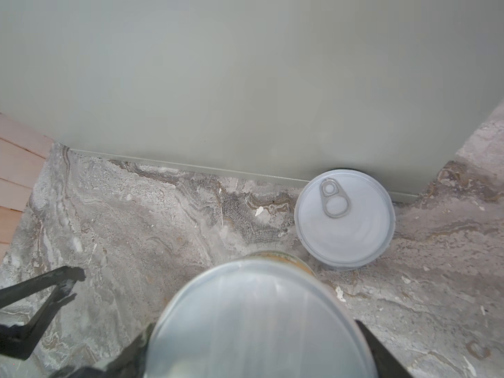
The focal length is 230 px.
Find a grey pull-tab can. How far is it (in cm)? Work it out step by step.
Position in the image: (345, 217)
Edges: (334, 169), (355, 268)
Apparent size = sqrt((355 - 334)^2 + (268 - 169)^2) = 101 px
Real size ≈ 7.7 cm
Depth = focal length * real size / apparent size = 230 * 7.7 / 101 = 17.5 cm
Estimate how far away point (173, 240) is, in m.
0.31
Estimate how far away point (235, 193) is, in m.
0.30
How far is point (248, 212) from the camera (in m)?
0.28
